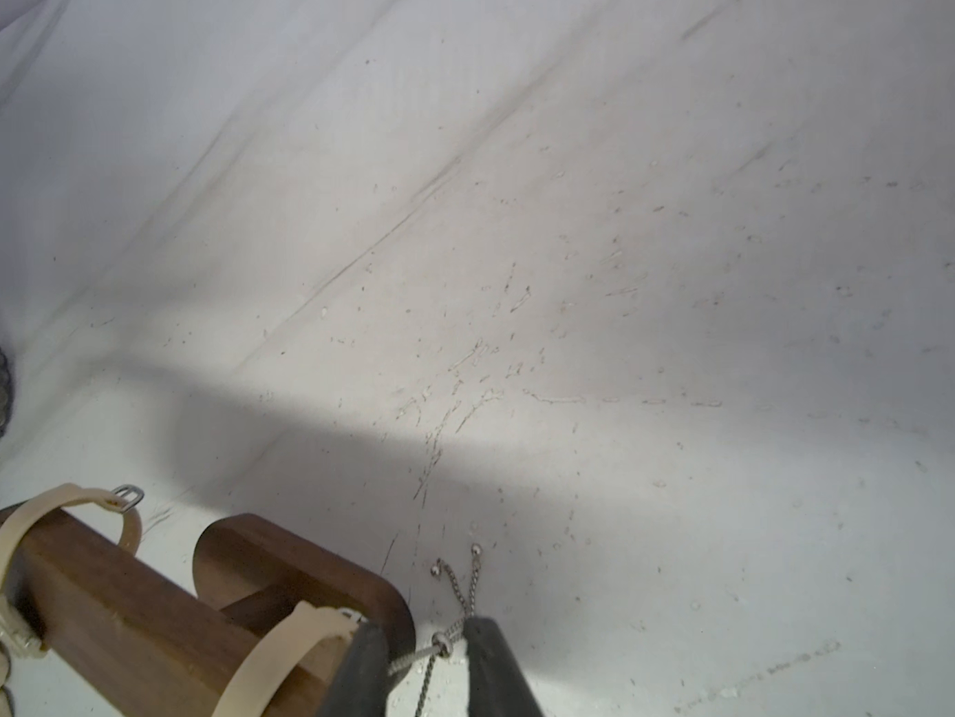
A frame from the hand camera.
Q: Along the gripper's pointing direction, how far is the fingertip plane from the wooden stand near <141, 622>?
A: 4.6 cm
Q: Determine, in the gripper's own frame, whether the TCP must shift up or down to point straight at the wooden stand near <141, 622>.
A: Down
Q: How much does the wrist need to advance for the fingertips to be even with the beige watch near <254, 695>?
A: 2.0 cm
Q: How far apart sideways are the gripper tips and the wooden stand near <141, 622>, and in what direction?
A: Left by 9.9 cm
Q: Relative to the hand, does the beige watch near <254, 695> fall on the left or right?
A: Left
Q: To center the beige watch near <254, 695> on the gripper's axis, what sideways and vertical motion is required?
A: Left by 4.9 cm, down by 4.8 cm
